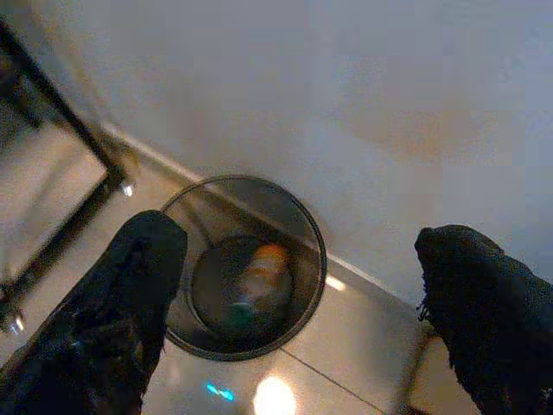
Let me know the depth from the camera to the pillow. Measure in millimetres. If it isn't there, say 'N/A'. N/A
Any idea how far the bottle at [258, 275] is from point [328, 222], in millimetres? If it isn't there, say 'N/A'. around 224 mm
